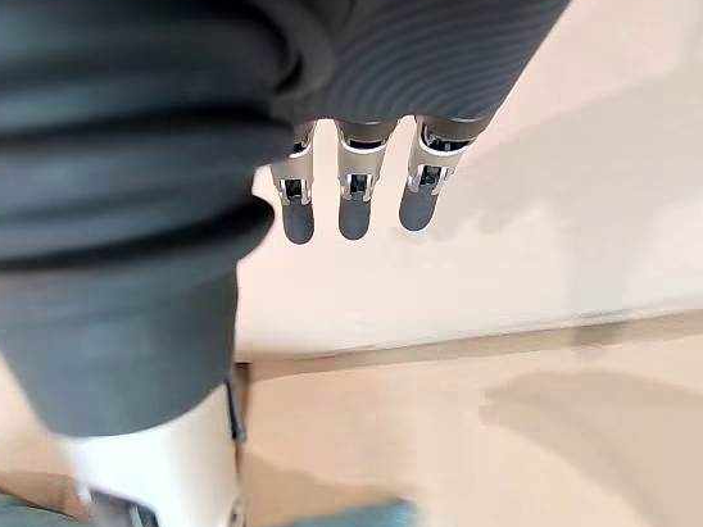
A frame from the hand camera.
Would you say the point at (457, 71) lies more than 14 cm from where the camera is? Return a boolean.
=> False
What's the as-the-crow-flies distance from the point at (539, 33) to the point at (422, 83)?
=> Approximately 2.0 cm.
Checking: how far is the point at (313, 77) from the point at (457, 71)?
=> Approximately 2.7 cm.
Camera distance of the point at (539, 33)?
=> Approximately 6.8 cm.
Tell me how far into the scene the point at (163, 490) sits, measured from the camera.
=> Approximately 6.5 cm.
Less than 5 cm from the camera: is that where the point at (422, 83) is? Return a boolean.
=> False
